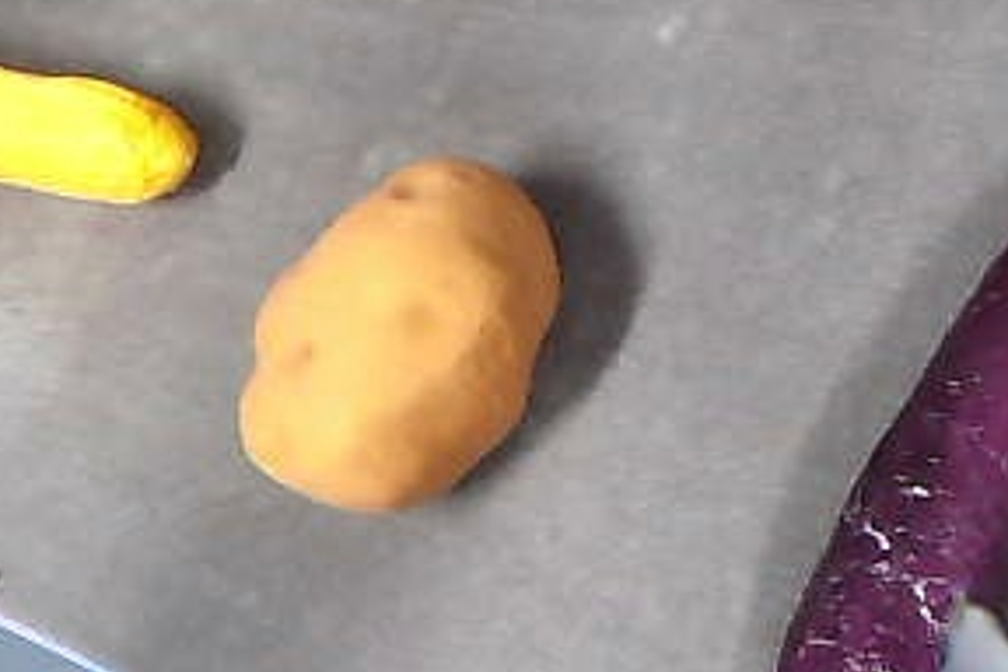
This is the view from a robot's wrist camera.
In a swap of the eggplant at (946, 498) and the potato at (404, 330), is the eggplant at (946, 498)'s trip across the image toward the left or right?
left
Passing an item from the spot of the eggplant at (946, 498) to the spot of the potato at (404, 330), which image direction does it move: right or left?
left
